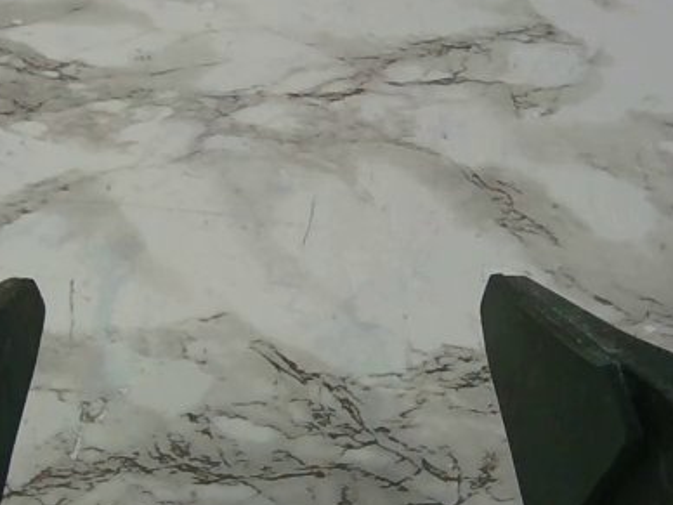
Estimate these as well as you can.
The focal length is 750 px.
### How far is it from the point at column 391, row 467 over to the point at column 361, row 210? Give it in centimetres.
~8.9 cm

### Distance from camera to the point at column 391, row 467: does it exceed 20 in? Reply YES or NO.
NO

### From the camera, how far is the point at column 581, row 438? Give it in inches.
~4.2 in

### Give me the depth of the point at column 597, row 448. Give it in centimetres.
~10.1 cm

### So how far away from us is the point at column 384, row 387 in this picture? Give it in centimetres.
~23.0 cm

